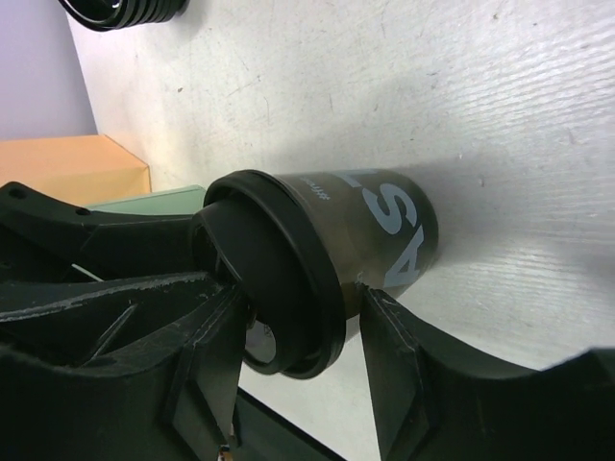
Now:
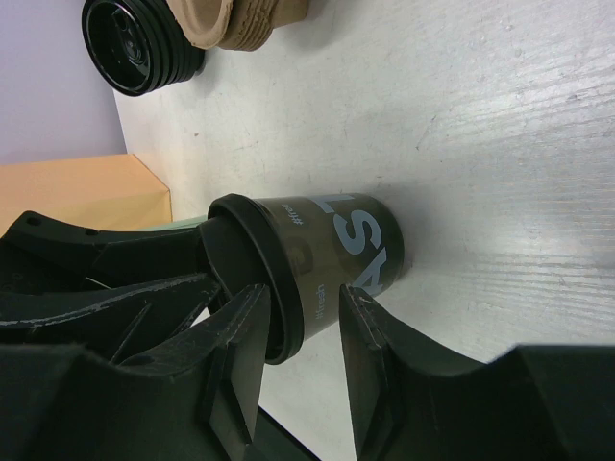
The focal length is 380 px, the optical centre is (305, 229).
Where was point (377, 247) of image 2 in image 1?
moved
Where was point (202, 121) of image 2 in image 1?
[186, 70]
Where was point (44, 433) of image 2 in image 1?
on the gripper
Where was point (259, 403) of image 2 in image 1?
[263, 399]
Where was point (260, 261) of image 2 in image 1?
moved
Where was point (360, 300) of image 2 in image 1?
on the gripper
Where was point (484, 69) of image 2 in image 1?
out of view
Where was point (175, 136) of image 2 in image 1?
[154, 99]
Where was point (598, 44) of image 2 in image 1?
out of view
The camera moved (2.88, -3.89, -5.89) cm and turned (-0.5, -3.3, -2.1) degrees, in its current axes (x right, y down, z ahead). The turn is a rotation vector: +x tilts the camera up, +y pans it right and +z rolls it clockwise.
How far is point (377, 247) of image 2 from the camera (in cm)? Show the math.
Match in image 1: it moved, so can't triangulate
Depth ≈ 20.5 cm
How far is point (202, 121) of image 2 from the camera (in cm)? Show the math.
Match in image 1: (186, 70)
Lens distortion: small
Without the rotation = (186, 70) rotated by (0.5, 3.3, 2.1) degrees = (215, 65)
Disparity in y = 65 − 121 = -56 px
Pixels from centre = 65 − 229 = -164 px
Depth = (focal length × move down − pixels from centre × move ahead) ÷ disparity = (380 × (-3.89) − (-164) × (-5.89)) ÷ (-56) = (-1478.2 − 965.96) ÷ (-56) = -2444.16 ÷ (-56) = 43.6 cm
